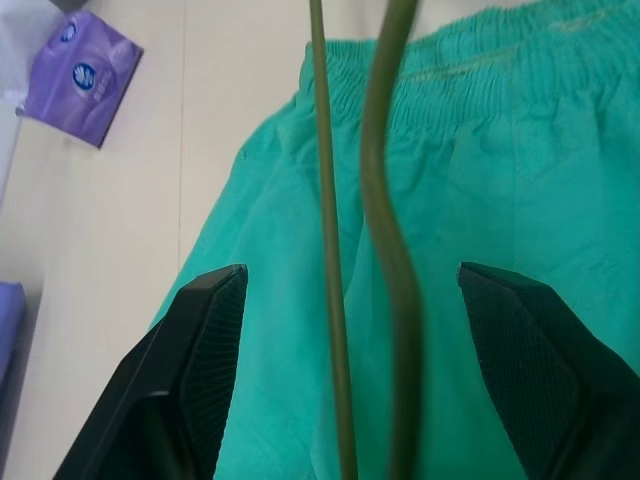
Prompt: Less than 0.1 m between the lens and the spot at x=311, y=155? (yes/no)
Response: No

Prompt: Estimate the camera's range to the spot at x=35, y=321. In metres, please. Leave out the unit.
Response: 0.381

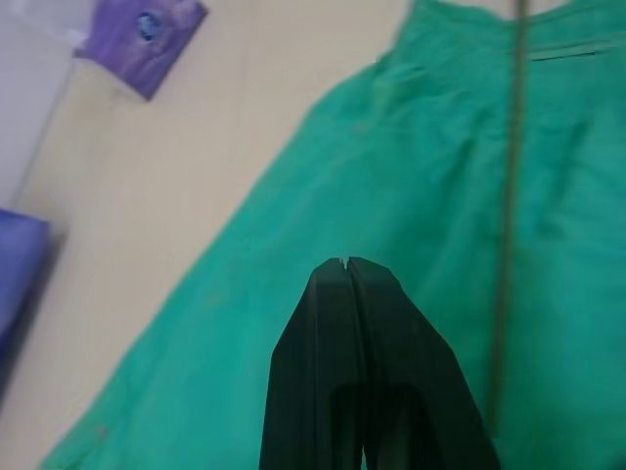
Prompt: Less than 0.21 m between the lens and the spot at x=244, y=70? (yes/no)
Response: No

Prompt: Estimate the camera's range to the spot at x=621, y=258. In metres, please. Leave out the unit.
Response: 0.117

